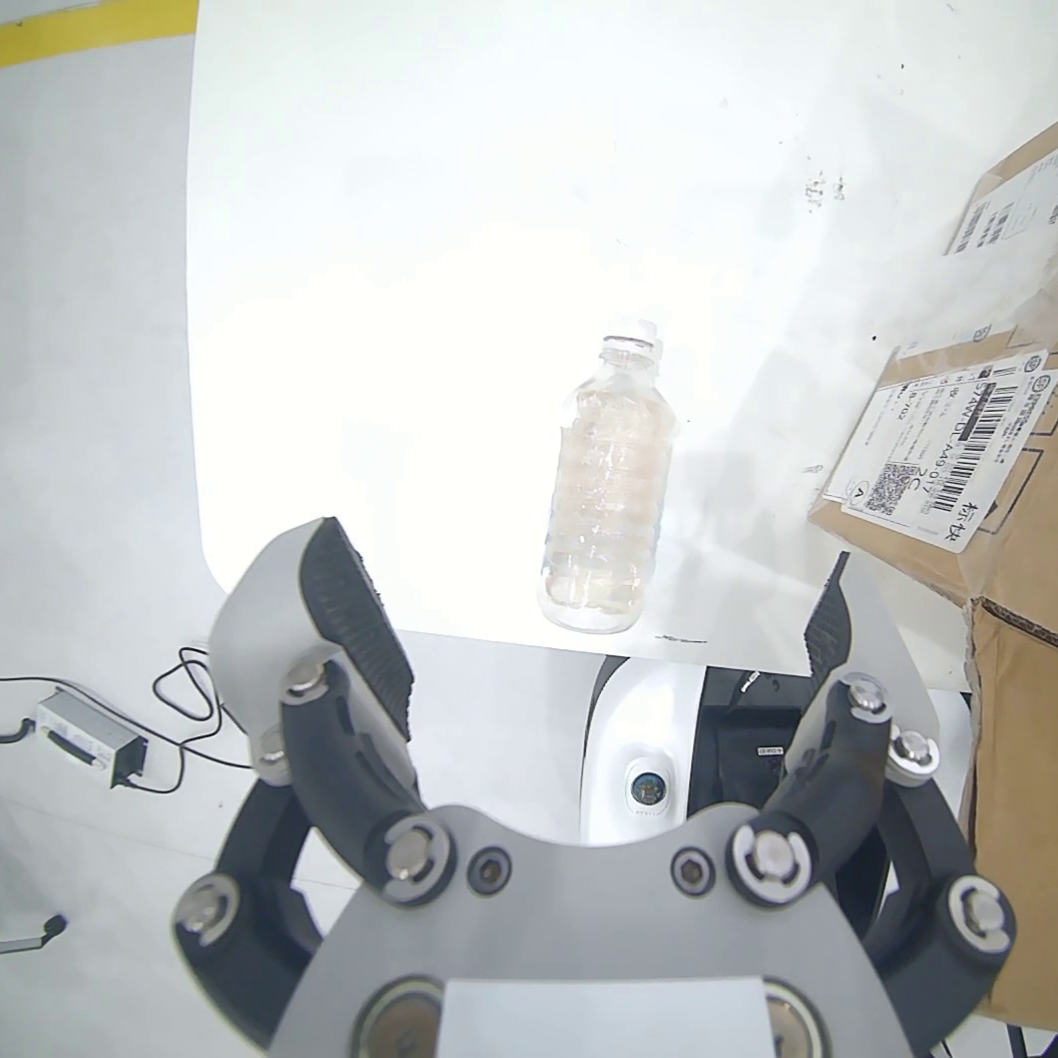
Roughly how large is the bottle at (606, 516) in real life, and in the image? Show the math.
Real span ≈ 19.9 cm
Endpoints: (591, 631), (633, 321)
Span in pixels = √((633 − 591)² + (631 − 321)²) = 313 px
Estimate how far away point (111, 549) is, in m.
1.02
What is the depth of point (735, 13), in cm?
25.8
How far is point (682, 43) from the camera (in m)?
0.26
